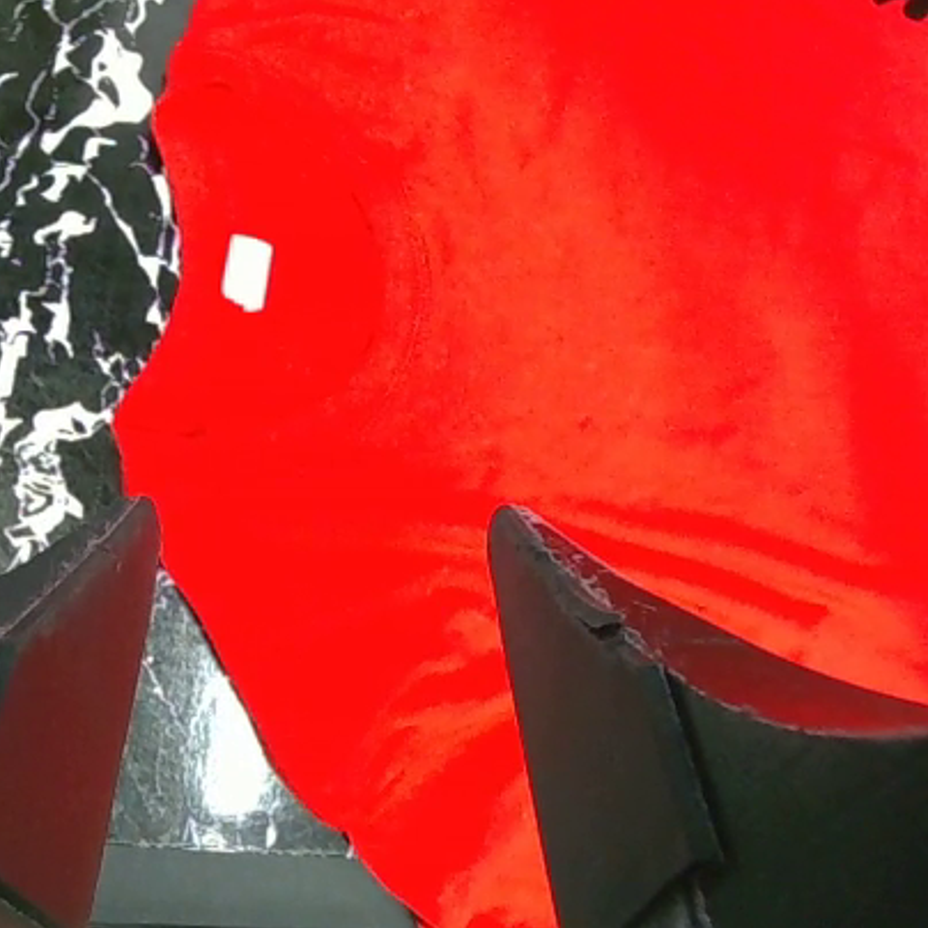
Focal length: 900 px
<question>Give me the fingertip distance to the white label.</question>
<answer>Roughly 231 mm.</answer>
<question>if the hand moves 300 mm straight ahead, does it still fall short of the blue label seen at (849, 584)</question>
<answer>I can't find the blue label in this picture.</answer>
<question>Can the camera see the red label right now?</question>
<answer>No</answer>
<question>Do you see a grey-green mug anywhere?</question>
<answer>No</answer>
